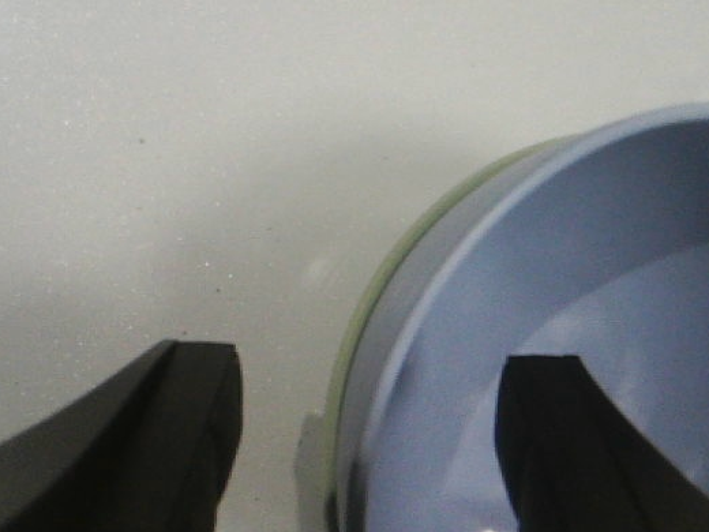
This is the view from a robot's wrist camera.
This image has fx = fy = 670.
Question: Quick sanity check: the blue bowl at [652, 258] more than 300 millimeters out from the camera?
Answer: no

Question: Estimate how far from the lens point [603, 238] is. Answer in a sentence.
Answer: The z-distance from the camera to point [603, 238] is 170 millimeters.

Question: Point [179, 266] or point [576, 379]: which one is farther away from the camera? Answer in a sentence.
Answer: When point [179, 266] and point [576, 379] are compared by camera distance, the farther is point [179, 266].

Question: please estimate depth for point [160, 75]
Answer in a sentence.
Answer: The range from the camera to point [160, 75] is 183 millimeters.

Question: In this picture, how far from the camera is point [697, 389]? Answer in a sentence.
Answer: The camera is separated from point [697, 389] by 176 millimeters.

